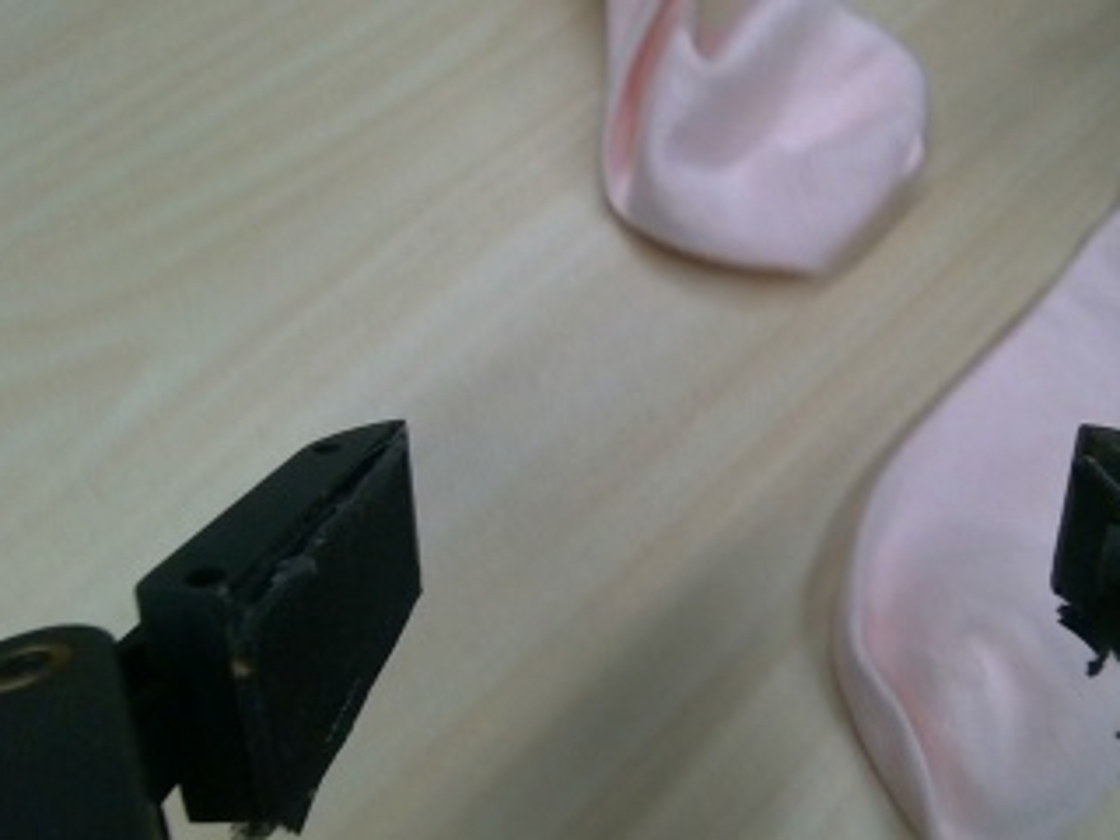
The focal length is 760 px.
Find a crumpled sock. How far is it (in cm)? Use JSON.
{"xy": [768, 120], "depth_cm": 18.4}
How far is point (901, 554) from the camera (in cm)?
15.8
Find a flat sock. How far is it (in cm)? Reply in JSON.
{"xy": [1090, 348], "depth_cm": 17.6}
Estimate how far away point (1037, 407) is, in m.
0.170
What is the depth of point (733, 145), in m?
0.178
